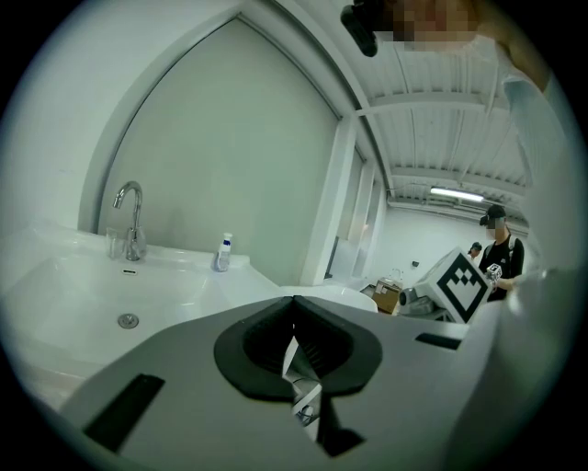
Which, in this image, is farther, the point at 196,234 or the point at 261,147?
the point at 261,147

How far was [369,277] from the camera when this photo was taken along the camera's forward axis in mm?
3330

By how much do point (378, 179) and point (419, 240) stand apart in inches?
76.00

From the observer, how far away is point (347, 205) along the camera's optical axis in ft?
6.132

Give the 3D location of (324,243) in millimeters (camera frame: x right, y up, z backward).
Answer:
(314, -100, -1290)

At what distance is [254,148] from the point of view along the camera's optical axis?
764 millimetres

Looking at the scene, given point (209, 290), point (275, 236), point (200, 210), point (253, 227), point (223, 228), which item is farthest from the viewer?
point (275, 236)

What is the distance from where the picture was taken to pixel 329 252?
1.381 metres

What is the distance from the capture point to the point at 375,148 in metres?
1.856

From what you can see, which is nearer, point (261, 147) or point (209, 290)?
point (209, 290)

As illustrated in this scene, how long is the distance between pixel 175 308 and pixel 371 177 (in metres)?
2.578

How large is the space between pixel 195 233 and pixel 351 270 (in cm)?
201.9

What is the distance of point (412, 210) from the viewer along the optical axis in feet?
9.637

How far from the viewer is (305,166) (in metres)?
1.114

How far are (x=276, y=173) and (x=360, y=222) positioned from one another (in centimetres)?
158.7

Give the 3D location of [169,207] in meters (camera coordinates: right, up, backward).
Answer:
(-0.564, 0.117, -0.514)

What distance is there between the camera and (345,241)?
206.3 cm

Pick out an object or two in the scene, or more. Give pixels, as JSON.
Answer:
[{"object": "sink", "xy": [92, 286]}]
